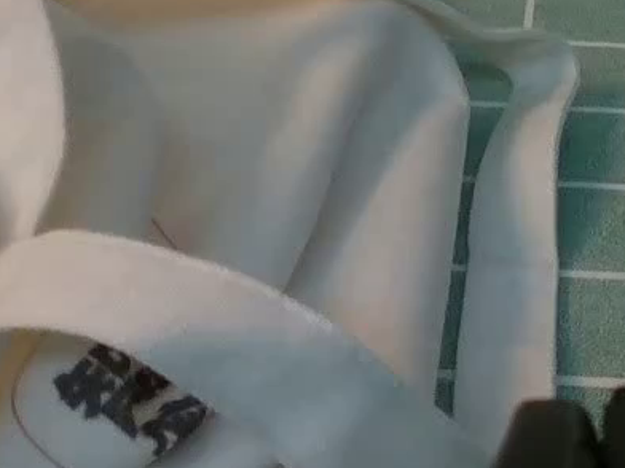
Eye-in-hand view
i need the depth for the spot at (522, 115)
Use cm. The camera is 40.4 cm from the spot at (522, 115).
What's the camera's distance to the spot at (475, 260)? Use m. 0.362 m from the camera.
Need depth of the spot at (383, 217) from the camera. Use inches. I'd say 12.9 in.
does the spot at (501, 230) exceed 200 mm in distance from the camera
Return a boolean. true
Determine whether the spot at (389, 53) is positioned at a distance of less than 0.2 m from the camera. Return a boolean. false
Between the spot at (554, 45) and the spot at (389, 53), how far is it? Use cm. Straight line: 8.3 cm.
